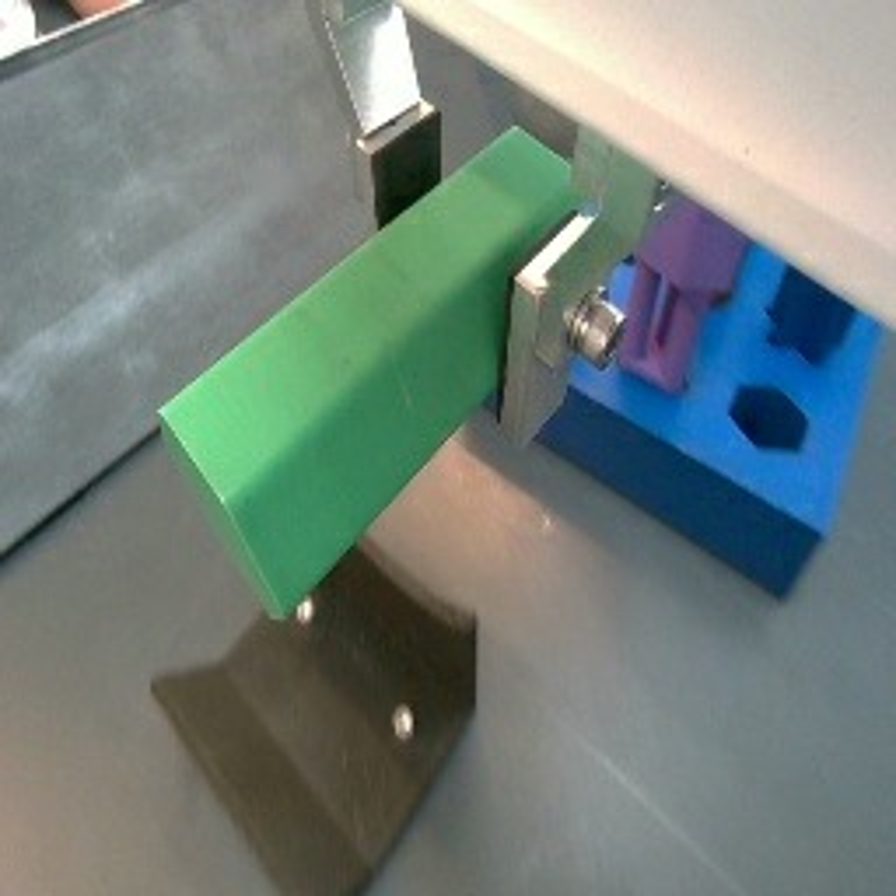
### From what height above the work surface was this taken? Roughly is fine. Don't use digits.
twenty-eight centimetres

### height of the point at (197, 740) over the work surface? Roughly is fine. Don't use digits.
four centimetres

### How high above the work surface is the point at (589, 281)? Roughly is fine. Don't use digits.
twenty-one centimetres

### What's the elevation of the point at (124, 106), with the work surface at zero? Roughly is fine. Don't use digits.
twelve centimetres

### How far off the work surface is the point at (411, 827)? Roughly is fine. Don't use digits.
zero centimetres

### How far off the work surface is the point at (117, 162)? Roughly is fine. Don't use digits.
ten centimetres

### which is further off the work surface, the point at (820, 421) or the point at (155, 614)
the point at (820, 421)

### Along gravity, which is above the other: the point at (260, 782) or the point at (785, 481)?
the point at (785, 481)

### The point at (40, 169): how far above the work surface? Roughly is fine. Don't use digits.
eleven centimetres

